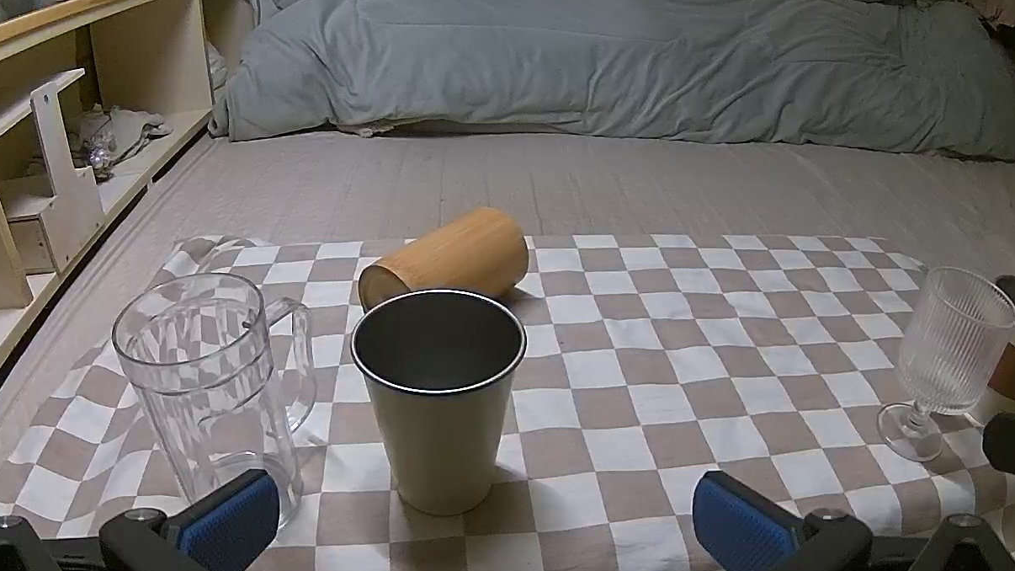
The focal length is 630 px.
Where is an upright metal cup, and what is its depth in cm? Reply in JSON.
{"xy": [438, 397], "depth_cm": 27.3}
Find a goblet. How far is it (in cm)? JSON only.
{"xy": [947, 359], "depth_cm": 32.2}
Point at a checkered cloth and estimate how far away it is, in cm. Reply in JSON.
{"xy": [655, 354], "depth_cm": 45.9}
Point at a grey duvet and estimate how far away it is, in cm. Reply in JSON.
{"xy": [613, 43], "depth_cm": 107.6}
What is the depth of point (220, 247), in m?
0.624
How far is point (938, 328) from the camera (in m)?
0.321
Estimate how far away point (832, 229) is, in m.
0.820
